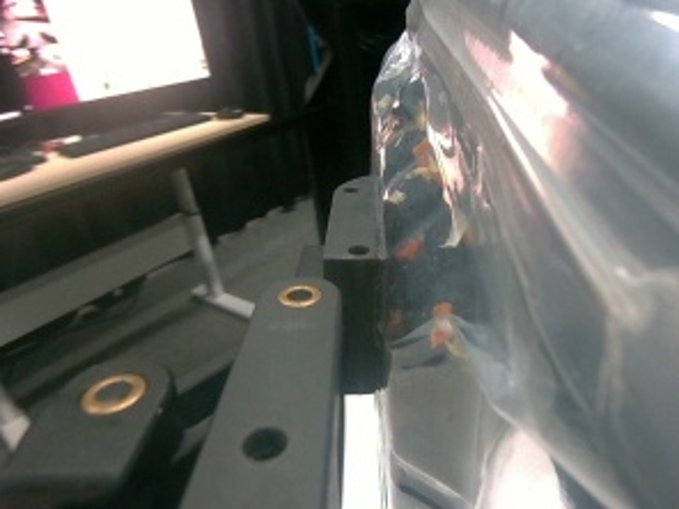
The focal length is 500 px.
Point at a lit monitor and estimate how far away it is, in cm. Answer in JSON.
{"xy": [86, 37], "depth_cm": 149.5}
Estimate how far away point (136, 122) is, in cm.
166.5
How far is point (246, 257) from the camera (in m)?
2.310
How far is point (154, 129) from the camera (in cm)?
149.3
